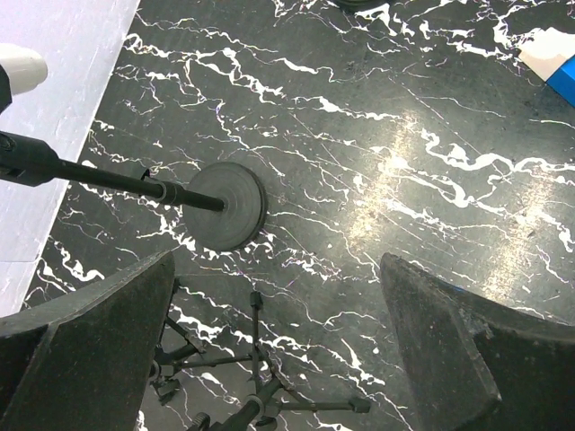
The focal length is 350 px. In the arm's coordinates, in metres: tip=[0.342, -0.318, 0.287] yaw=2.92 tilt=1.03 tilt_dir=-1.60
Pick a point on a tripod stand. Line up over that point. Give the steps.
Tripod stand: pixel (262, 408)
Going straight down, the gripper lands at: (349, 262)
Offset right in the image ≈ -0.074 m
Offset up in the image ≈ -0.138 m
Image right, in the arm's axes = (cos(yaw), sin(yaw)) = (cos(2.92), sin(2.92)) = (-0.976, 0.220)
Image up, in the arm's axes = (-sin(yaw), cos(yaw)) = (-0.220, -0.976)
Move = offset right × image right + offset up × image up = -0.074 × (-0.976, 0.220) + (-0.138) × (-0.220, -0.976) = (0.103, 0.118) m
New position = tip + move = (0.342, -0.318) + (0.103, 0.118) = (0.445, -0.200) m
Length of the move = √(0.103² + 0.118²) = 0.157 m
Lined up already (within 0.02 m)? 0.157 ≥ 0.02, so no
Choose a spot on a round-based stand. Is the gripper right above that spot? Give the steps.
Round-based stand: pixel (228, 229)
Going straight down, the gripper lands at: (349, 262)
Offset right in the image ≈ -0.144 m
Offset up in the image ≈ 0.039 m
Image right, in the arm's axes = (cos(yaw), sin(yaw)) = (cos(2.92), sin(2.92)) = (-0.976, 0.220)
Image up, in the arm's axes = (-sin(yaw), cos(yaw)) = (-0.220, -0.976)
Move = offset right × image right + offset up × image up = -0.144 × (-0.976, 0.220) + 0.039 × (-0.220, -0.976) = (0.132, -0.070) m
New position = tip + move = (0.342, -0.318) + (0.132, -0.070) = (0.474, -0.388) m
Length of the move = √(0.132² + (-0.070)²) = 0.149 m
Lined up (within 0.02 m)? 0.149 ≥ 0.02, so no
